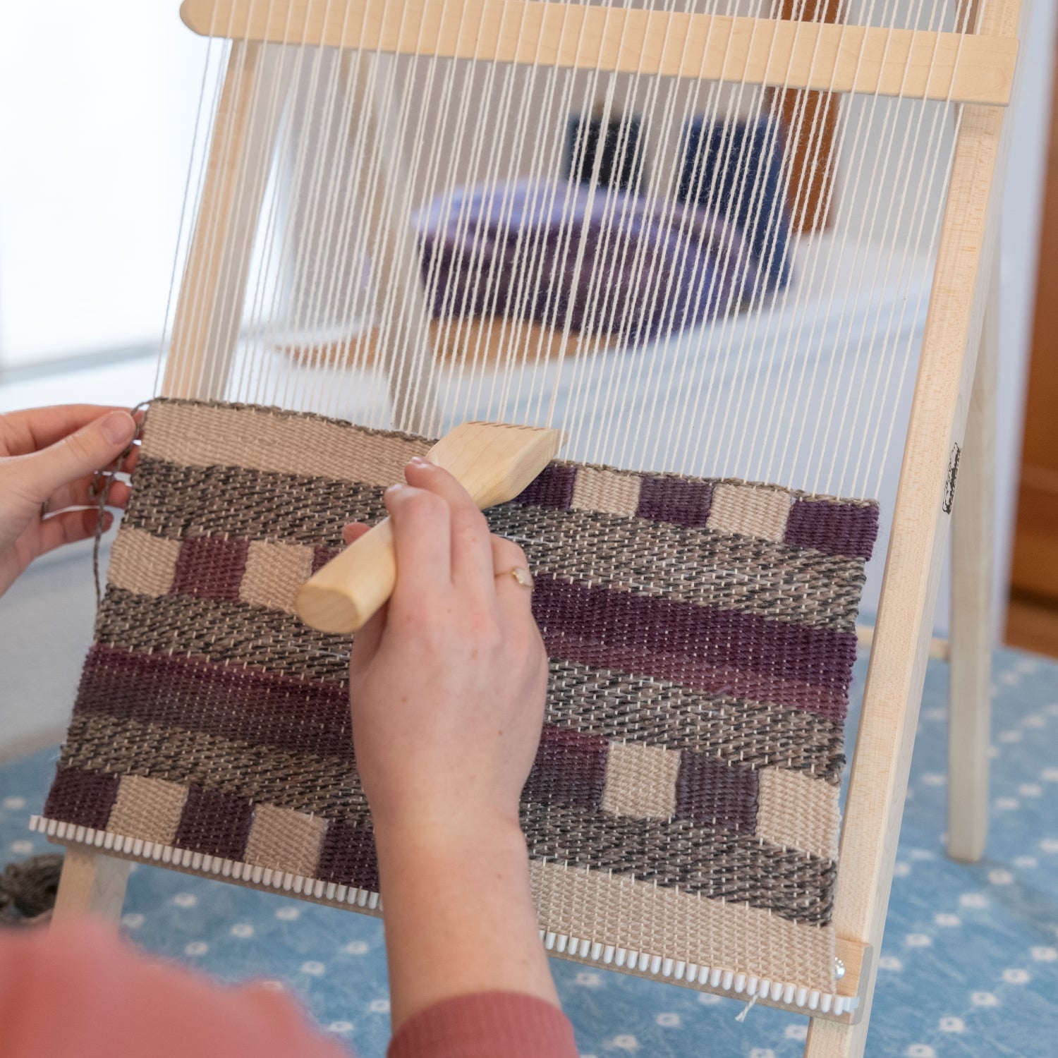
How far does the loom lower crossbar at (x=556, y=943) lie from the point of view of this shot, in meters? Around 0.915 meters.
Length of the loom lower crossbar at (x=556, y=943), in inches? Around 15.7 inches.
